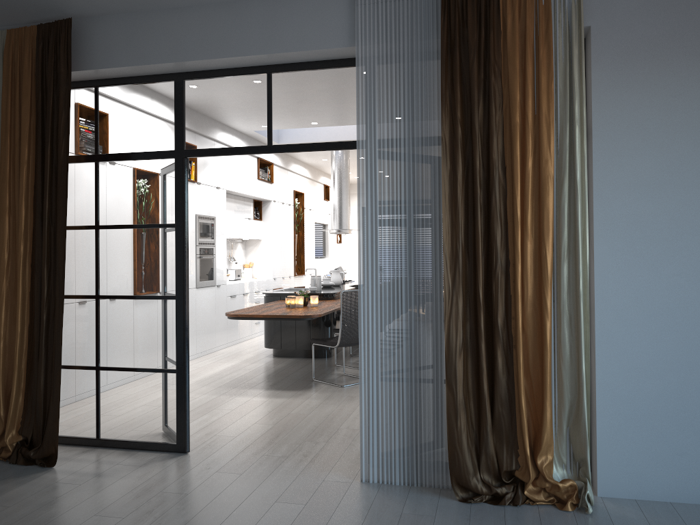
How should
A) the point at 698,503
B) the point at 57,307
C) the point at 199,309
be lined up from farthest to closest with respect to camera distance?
1. the point at 199,309
2. the point at 57,307
3. the point at 698,503

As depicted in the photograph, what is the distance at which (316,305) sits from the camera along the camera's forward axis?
698 centimetres

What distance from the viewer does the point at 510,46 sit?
138 inches

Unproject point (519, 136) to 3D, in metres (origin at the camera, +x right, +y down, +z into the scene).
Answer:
(0.97, -0.63, 3.47)

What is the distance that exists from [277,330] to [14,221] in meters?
4.26

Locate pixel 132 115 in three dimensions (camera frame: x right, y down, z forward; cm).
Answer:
(-158, -96, 441)

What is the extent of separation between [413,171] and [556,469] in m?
1.91

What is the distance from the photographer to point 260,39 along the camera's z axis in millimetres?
3954

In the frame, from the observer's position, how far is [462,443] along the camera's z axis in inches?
134

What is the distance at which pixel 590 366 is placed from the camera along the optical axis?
3637 millimetres

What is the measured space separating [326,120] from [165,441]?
99.6 inches

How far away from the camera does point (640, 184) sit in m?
3.43

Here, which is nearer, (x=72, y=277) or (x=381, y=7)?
(x=381, y=7)

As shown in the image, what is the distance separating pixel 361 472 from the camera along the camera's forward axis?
3.74 meters

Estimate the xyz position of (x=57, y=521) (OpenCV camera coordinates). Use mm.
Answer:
(-1546, 1453, 3198)

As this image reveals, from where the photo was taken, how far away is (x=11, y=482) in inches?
148

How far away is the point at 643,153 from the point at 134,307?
350 cm

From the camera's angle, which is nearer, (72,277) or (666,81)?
(666,81)

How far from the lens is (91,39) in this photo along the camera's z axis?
4.24 meters

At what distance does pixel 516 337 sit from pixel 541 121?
124 centimetres

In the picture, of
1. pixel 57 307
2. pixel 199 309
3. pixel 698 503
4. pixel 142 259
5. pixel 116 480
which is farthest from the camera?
pixel 199 309

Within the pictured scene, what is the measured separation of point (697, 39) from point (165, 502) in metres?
3.95

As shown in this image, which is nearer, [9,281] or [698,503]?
[698,503]
